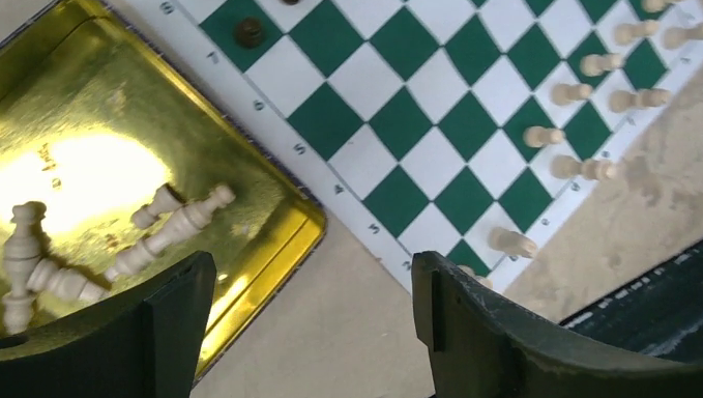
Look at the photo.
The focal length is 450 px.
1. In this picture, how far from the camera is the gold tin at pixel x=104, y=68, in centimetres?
23.8 cm
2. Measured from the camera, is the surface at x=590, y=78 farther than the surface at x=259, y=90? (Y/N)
Y
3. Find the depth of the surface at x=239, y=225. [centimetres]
27.2 cm
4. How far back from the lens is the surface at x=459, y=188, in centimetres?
31.6 cm
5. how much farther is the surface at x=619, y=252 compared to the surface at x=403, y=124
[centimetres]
7.3 cm
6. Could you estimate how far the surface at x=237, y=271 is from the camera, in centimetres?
27.6 cm
